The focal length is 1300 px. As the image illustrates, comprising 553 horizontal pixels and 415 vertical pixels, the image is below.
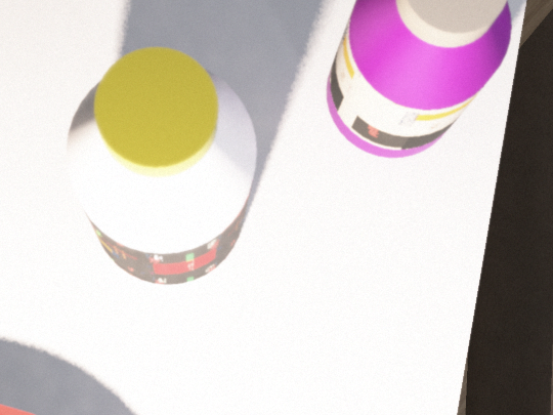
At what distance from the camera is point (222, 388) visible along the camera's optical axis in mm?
462

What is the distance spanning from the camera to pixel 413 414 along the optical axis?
46.5cm

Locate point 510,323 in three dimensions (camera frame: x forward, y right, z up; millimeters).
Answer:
(795, 142, -70)

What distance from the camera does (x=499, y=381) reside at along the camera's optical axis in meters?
0.813

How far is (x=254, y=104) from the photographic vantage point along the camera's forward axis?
481 millimetres

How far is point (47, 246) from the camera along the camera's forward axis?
0.467 meters

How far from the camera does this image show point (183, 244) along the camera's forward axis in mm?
362

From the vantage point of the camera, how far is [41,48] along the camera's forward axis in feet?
1.574

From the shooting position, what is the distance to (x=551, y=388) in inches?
27.25

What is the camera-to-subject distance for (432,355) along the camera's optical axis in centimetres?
46.9
